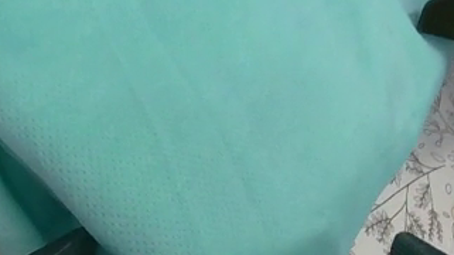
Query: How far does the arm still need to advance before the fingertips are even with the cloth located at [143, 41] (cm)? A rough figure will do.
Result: Looks like 4 centimetres.
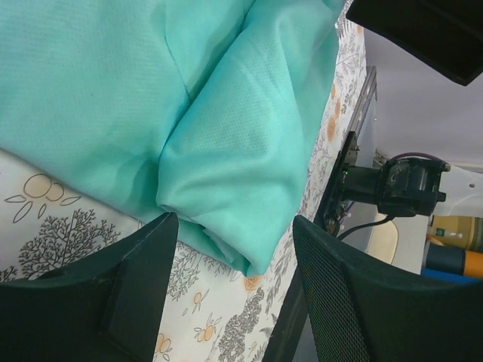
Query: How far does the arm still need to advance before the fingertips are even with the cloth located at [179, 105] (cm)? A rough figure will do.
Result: Looks like 6 centimetres.
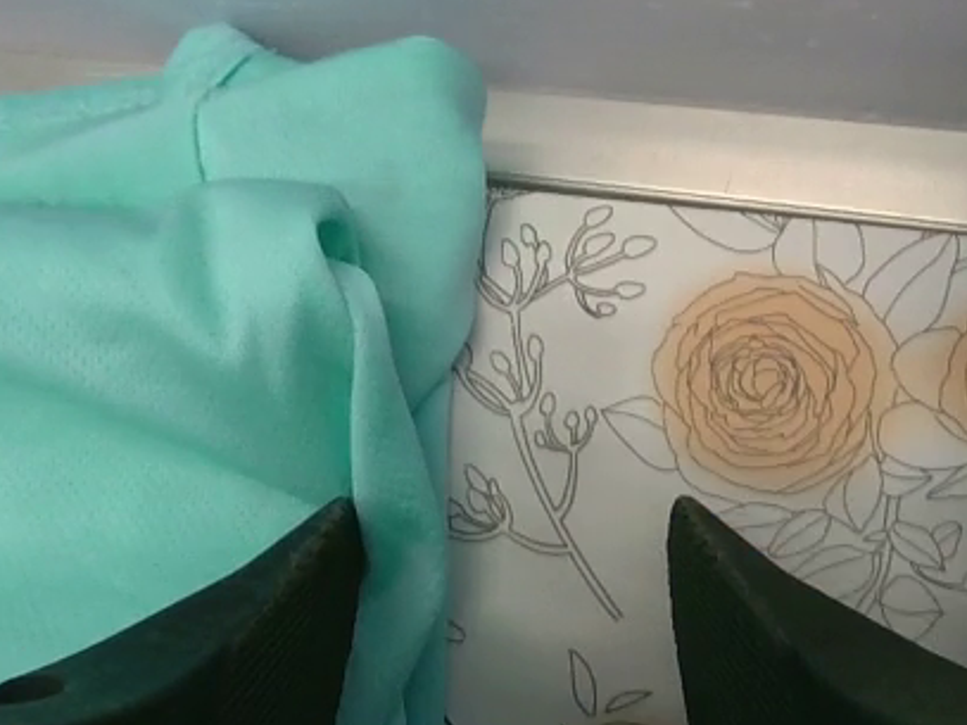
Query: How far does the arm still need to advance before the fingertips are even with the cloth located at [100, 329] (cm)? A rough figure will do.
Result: Looks like 2 centimetres.
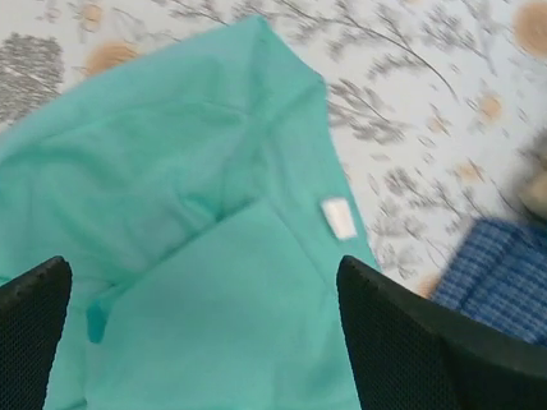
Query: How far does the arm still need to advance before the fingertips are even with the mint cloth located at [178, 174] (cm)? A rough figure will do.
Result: Looks like 14 centimetres.
